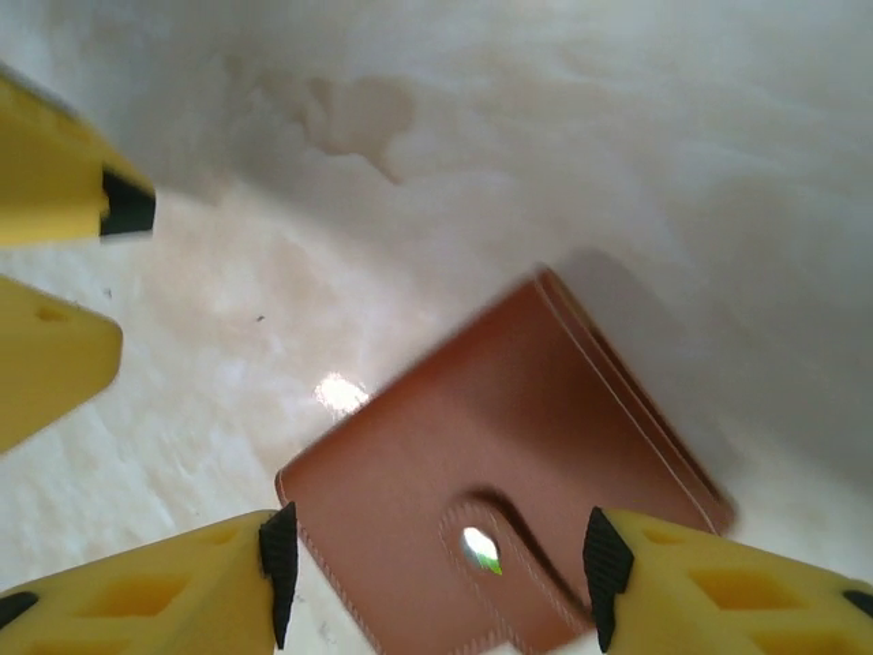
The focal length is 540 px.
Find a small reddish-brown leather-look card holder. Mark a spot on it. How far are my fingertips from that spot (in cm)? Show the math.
Where the fingertips would meet: at (440, 536), depth ~ 9.3 cm
Small reddish-brown leather-look card holder: at (446, 498), depth ~ 14.0 cm
Ahead = object depth - fingertip depth = 14.0 - 9.3 = 4.7 cm
Right of the fingertips ~ 0.2 cm
Down from the fingertips ~ 0.8 cm
Distance = sqrt(ahead**2 + right**2 + down**2) = sqrt(4.7**2 + 0.2**2 + 0.8**2) = 4.8 cm
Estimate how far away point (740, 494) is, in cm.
12.6
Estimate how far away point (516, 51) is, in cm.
13.8
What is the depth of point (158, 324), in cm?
20.1
